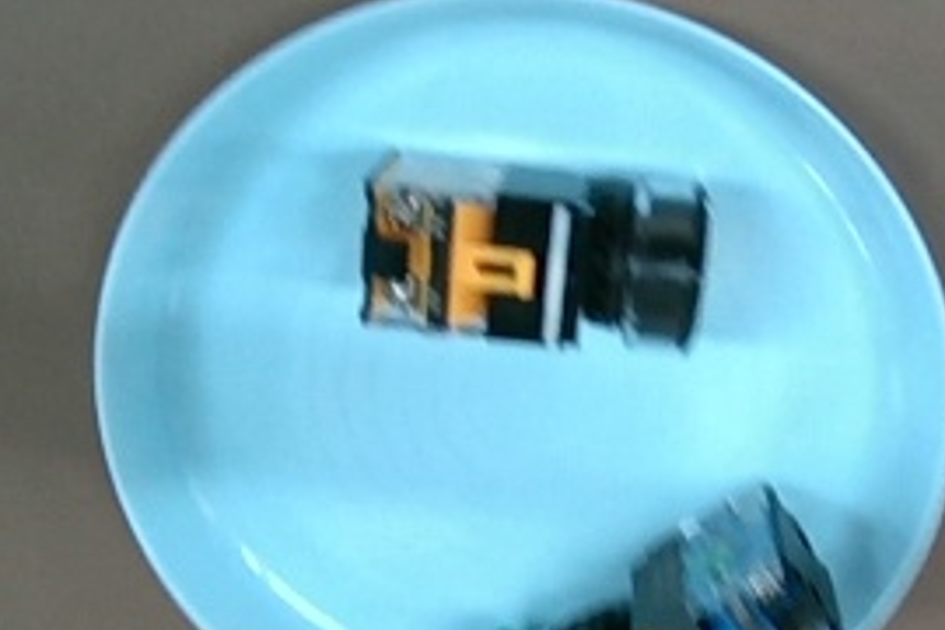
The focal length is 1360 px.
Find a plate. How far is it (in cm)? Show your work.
Location: (250, 418)
Edges: (112, 245), (939, 521)
Apparent span = sqrt((939 - 112)^2 + (521 - 245)^2) = 872 px
True span: about 18.6 cm
Distance from the camera = focal length * true span / apparent span = 1360 * 18.6 / 872 = 29.0 cm
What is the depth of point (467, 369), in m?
0.304
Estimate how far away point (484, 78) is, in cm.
27.7
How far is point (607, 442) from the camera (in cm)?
31.0
